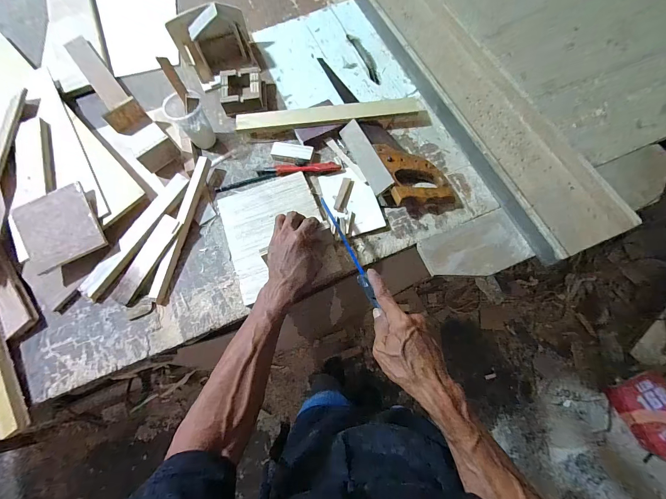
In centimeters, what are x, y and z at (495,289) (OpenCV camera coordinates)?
(72.7, 17.8, 131.7)

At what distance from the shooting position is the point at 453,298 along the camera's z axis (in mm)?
1308

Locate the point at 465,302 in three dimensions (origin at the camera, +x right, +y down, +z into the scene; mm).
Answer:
(587, 236, 1304)

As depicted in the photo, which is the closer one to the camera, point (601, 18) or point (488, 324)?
point (601, 18)

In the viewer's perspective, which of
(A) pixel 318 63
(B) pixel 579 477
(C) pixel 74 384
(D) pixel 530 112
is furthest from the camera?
(B) pixel 579 477

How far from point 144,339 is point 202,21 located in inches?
24.92

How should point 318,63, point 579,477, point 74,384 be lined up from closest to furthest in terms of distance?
point 74,384
point 318,63
point 579,477

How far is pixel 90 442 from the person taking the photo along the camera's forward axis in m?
1.280

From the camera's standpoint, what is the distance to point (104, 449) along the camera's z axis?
1.287 meters

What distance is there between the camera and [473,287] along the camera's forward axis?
131.5cm

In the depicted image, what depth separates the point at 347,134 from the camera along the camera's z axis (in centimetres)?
58.6

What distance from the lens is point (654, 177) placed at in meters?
0.536

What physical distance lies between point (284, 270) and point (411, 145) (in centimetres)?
38.3

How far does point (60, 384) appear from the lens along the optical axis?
0.487 meters

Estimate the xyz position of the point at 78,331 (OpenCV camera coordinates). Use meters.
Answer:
(-0.442, 0.143, 0.513)

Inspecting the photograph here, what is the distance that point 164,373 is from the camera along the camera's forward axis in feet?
3.629

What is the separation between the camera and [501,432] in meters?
1.151

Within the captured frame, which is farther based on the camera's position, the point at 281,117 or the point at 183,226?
the point at 281,117

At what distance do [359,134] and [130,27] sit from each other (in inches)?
29.79

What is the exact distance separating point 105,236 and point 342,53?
64.2 centimetres

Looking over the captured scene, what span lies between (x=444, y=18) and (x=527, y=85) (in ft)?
0.788

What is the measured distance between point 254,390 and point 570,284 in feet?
4.838

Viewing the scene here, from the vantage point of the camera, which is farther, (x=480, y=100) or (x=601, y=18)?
(x=601, y=18)
